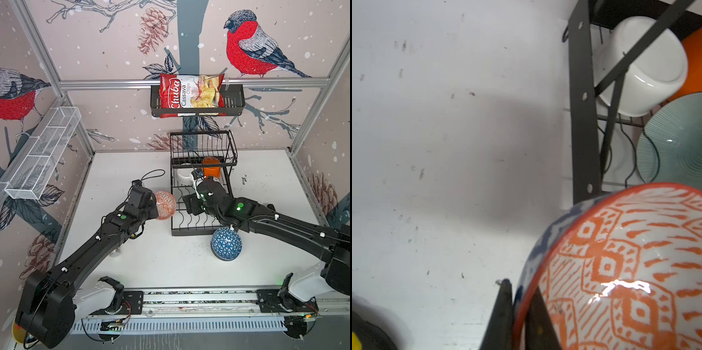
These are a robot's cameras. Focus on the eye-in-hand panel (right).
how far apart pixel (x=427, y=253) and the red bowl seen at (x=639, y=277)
7.2 inches

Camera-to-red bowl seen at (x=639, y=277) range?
5.1 inches

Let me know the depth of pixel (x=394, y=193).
8.1 inches

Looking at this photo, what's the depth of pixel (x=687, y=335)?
4.7 inches

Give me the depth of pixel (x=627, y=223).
4.8 inches

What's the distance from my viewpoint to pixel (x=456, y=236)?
8.4 inches

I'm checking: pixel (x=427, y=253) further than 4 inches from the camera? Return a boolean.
true

